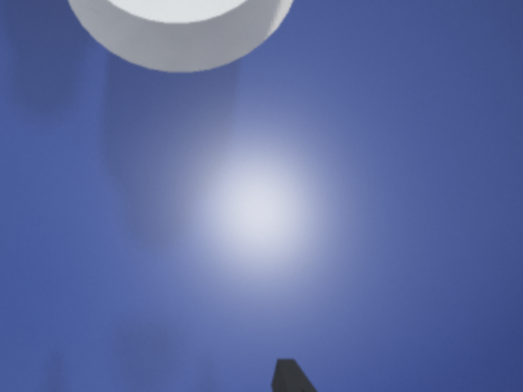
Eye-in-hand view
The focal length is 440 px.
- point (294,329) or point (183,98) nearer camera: point (183,98)
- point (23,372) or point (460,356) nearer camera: point (23,372)
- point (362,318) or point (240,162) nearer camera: point (240,162)
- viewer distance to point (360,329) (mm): 251
